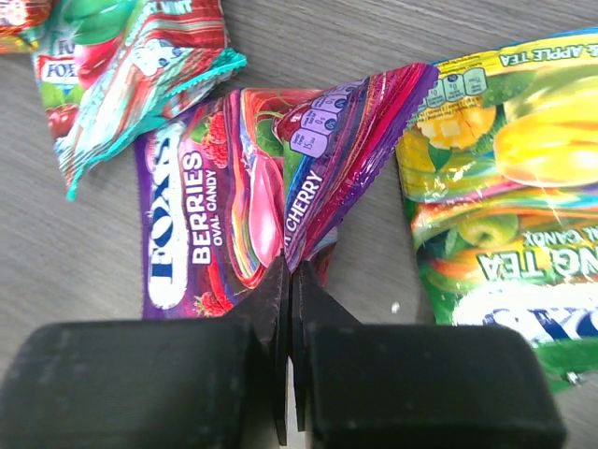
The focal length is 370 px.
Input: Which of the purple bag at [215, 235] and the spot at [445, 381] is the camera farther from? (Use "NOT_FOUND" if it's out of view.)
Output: the purple bag at [215, 235]
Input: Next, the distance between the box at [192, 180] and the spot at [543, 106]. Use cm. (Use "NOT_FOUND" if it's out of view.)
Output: NOT_FOUND
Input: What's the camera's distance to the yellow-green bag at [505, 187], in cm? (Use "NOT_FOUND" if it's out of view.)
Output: 15.4 centimetres
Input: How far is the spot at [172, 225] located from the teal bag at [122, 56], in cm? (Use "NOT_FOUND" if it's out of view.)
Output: 8.2 centimetres
